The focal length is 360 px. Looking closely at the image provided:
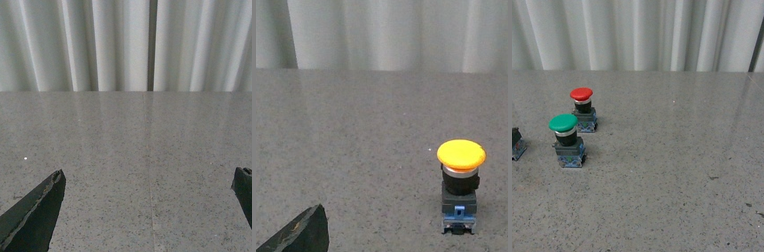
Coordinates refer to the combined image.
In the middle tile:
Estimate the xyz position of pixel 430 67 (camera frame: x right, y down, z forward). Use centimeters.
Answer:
(9.6, -11.6, 69.6)

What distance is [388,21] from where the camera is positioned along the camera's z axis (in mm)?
648

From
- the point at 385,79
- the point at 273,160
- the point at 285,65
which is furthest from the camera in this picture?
the point at 285,65

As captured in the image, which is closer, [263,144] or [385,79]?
[263,144]

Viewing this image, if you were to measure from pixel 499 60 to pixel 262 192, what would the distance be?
0.492 m

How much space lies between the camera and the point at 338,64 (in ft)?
2.368

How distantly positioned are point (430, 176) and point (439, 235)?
8.8 centimetres

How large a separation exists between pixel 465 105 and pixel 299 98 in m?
0.262

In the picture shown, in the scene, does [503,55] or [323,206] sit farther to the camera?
[503,55]

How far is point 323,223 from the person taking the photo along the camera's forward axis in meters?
0.096

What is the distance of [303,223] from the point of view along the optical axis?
0.289 ft

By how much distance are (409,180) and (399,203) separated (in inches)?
1.47

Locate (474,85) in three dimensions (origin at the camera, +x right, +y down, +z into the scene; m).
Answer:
(0.162, -0.071, 0.606)

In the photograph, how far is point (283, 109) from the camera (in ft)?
1.793

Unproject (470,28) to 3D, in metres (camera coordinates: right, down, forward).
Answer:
(0.159, -0.177, 0.630)

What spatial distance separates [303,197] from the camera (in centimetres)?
35.7

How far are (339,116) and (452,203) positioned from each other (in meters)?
0.274

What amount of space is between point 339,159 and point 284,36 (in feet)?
1.316

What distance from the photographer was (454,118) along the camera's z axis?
49.5 centimetres

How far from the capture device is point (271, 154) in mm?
433

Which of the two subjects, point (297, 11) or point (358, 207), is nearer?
point (358, 207)

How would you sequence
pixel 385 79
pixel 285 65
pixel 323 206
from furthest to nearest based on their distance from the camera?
pixel 285 65 → pixel 385 79 → pixel 323 206

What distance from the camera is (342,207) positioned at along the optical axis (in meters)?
0.340
